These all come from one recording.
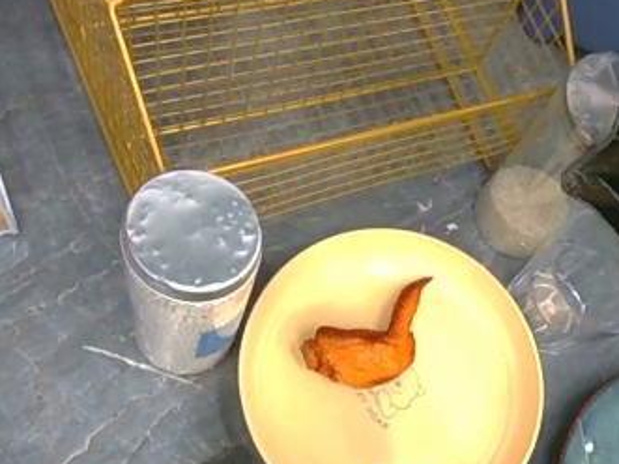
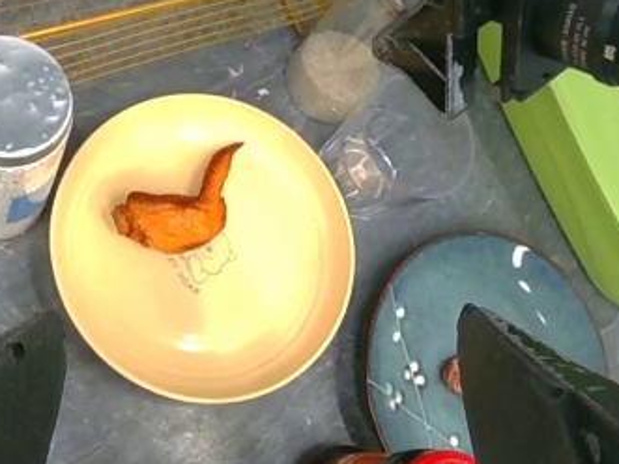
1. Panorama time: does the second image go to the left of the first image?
no
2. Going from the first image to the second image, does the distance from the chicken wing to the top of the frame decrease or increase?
decrease
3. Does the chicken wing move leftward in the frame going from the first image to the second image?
yes
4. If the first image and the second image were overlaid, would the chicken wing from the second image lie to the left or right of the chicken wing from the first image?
left
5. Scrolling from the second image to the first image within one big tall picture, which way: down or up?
up
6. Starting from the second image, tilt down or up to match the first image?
up
